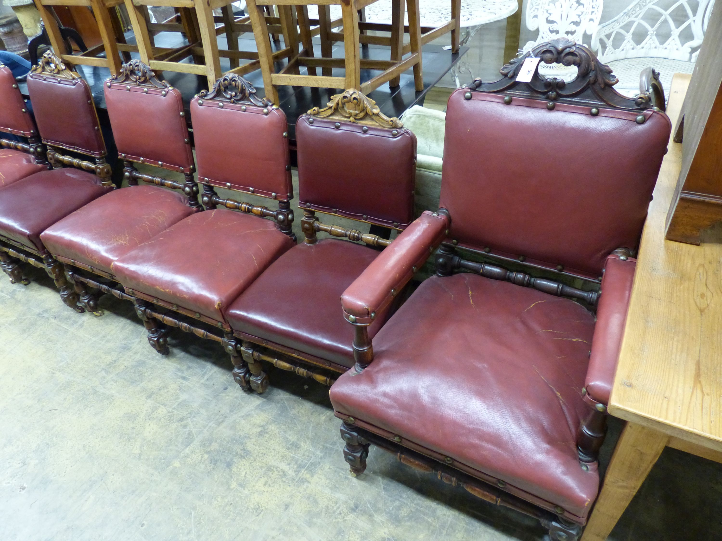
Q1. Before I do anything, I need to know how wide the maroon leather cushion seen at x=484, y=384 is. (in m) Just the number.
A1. 0.6

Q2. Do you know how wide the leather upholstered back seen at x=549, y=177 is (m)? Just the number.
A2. 0.5

